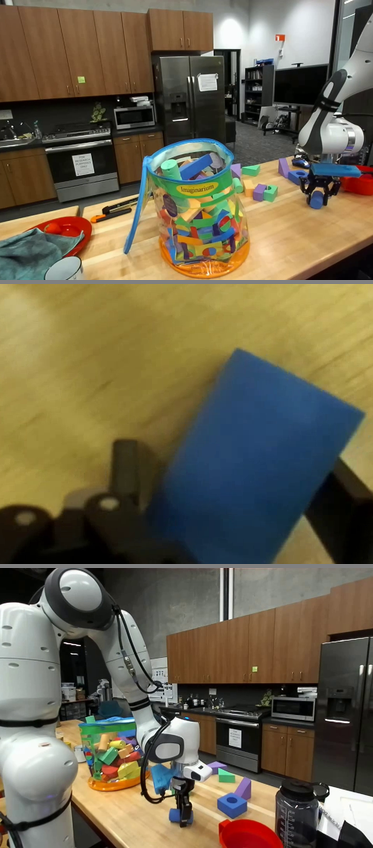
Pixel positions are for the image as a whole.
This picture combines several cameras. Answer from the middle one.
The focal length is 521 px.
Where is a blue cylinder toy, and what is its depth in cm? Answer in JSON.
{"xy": [256, 468], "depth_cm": 13.6}
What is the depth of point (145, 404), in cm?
16.2
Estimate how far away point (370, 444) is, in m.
0.168
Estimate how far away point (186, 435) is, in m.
0.153
